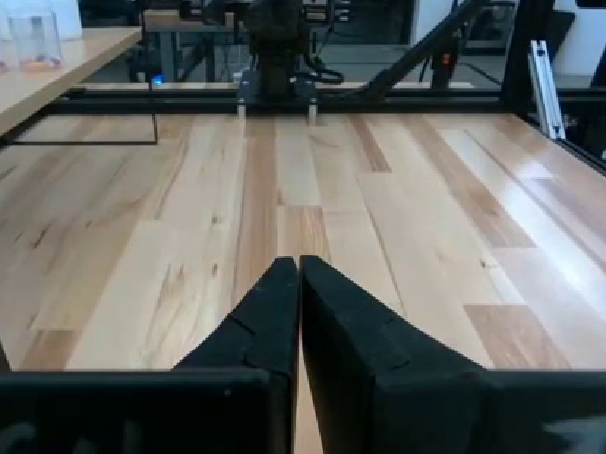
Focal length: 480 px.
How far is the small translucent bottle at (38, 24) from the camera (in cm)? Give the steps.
True span ≈ 3.3 cm
Edge pixels: (10, 30), (55, 22)
Span in the image = √((55 − 10)² + (30 − 22)²) = 46 px
Depth = focal length × true span ÷ span in the image = 480 × 3.3 ÷ 46 = 34.4 cm
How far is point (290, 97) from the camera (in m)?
0.729
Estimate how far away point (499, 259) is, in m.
0.390
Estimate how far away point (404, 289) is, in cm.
35.9
